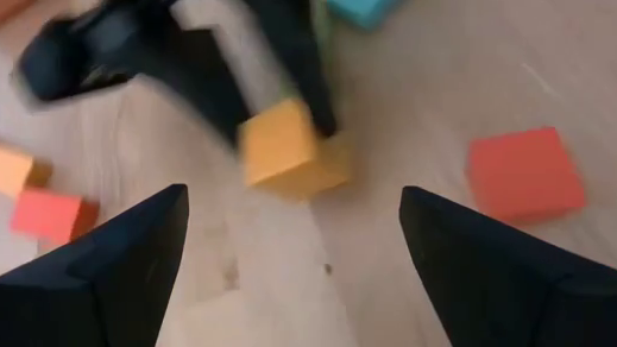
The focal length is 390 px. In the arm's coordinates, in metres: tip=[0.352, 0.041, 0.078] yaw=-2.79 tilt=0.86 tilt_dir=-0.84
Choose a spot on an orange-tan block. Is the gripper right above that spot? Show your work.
Orange-tan block: at (296, 164)
Going straight down, the gripper lands at: (356, 248)
Gap right in the image ~ -0.009 m
Gap up in the image ~ 0.022 m
Image right, in the arm's axes = (cos(yaw), sin(yaw)) = (cos(-2.79), sin(-2.79)) = (-0.939, -0.344)
Image up, in the arm's axes = (-sin(yaw), cos(yaw)) = (0.344, -0.939)
Move = gap right * image right + gap up * image up = -0.009 * (-0.939, -0.344) + 0.022 * (0.344, -0.939) = (0.016, -0.018) m
Goal = tip + move = (0.352, 0.041) + (0.016, -0.018) = (0.368, 0.023) m
Length of the move = sqrt(0.016**2 + (-0.018)**2) = 0.024 m
Lined up (within 0.02 m)? 0.024 >= 0.02, so no
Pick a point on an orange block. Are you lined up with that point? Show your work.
Orange block: at (55, 216)
Going straight down, the gripper lands at: (356, 248)
Gap right in the image ~ -0.182 m
Gap up in the image ~ 0.029 m
Image right, in the arm's axes = (cos(yaw), sin(yaw)) = (cos(-2.79), sin(-2.79)) = (-0.939, -0.344)
Image up, in the arm's axes = (-sin(yaw), cos(yaw)) = (0.344, -0.939)
Move = gap right * image right + gap up * image up = -0.182 * (-0.939, -0.344) + 0.029 * (0.344, -0.939) = (0.181, 0.035) m
Goal = tip + move = (0.352, 0.041) + (0.181, 0.035) = (0.533, 0.076) m
Length of the move = sqrt(0.181**2 + 0.035**2) = 0.184 m
Lined up (within 0.02 m)? 0.184 >= 0.02, so no
